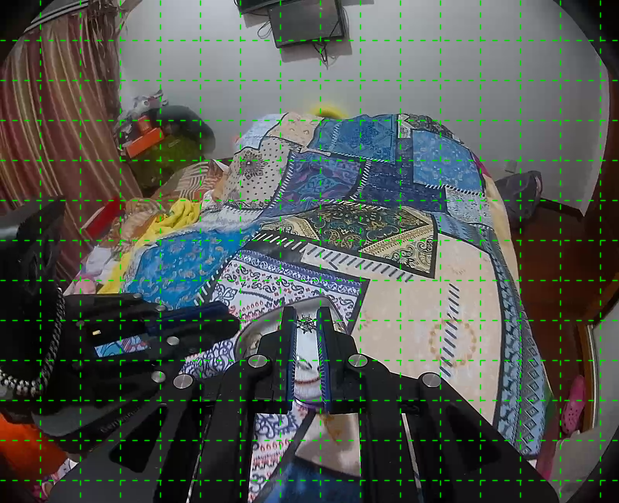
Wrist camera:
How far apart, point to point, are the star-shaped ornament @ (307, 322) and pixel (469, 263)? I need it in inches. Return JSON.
{"value_in": 8.6}

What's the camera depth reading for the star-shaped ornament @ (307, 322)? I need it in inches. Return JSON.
{"value_in": 8.5}

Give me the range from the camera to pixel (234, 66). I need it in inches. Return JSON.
{"value_in": 45.5}

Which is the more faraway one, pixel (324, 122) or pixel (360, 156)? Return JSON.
{"value": "pixel (324, 122)"}

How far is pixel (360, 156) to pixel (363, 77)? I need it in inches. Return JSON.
{"value_in": 33.9}

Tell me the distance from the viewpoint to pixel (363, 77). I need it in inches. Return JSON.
{"value_in": 40.7}

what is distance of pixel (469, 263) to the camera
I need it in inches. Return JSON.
{"value_in": 9.9}

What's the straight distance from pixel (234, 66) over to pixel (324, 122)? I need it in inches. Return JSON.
{"value_in": 41.6}

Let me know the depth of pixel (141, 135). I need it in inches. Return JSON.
{"value_in": 47.0}

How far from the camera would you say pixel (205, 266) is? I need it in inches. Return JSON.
{"value_in": 12.9}

